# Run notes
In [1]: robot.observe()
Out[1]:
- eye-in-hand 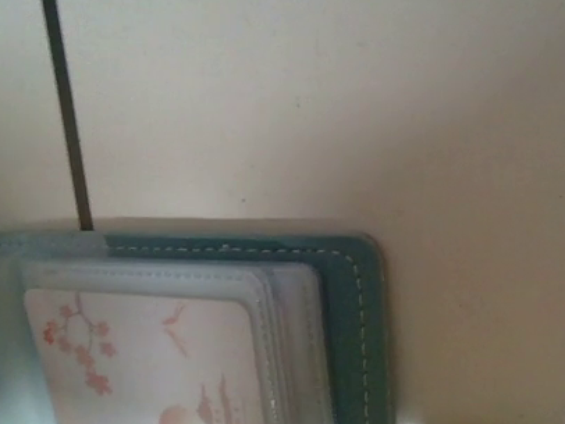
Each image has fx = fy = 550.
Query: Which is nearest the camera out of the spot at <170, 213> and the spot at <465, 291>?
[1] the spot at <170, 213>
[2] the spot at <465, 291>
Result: 2
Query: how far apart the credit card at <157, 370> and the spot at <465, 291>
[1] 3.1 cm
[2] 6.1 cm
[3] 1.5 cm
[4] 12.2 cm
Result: 2
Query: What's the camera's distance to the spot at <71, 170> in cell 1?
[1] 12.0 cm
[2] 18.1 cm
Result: 1
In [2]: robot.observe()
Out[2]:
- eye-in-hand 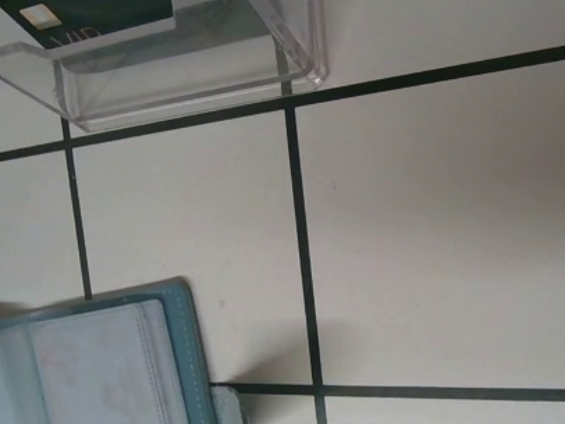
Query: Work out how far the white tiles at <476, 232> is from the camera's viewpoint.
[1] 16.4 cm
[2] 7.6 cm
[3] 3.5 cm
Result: 1
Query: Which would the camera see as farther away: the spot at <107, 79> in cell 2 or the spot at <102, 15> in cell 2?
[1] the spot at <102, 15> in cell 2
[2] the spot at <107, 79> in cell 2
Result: 2
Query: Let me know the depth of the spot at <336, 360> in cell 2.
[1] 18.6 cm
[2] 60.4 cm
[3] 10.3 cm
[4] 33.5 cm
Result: 1
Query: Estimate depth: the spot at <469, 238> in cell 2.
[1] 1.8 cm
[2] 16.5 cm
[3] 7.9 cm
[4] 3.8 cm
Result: 2
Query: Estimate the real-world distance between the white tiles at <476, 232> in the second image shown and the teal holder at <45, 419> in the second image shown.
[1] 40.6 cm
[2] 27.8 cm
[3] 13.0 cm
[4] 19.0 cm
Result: 4
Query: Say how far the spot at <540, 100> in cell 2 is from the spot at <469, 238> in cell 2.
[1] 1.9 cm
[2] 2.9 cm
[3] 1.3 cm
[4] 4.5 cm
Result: 4
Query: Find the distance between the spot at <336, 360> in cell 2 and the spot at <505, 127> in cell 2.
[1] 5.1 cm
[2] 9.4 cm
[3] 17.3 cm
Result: 2
